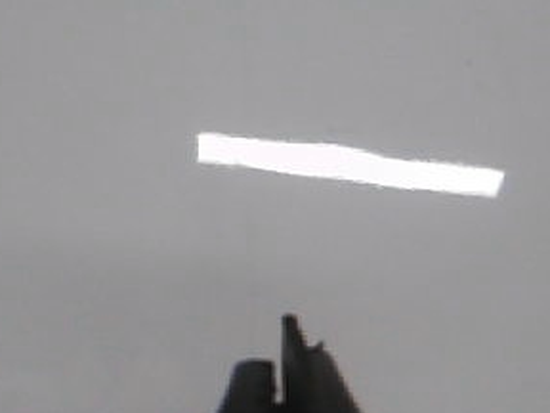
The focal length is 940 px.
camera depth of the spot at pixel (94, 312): 335 mm
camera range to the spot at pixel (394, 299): 336 mm
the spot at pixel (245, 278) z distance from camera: 336 mm
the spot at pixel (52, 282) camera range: 335 mm
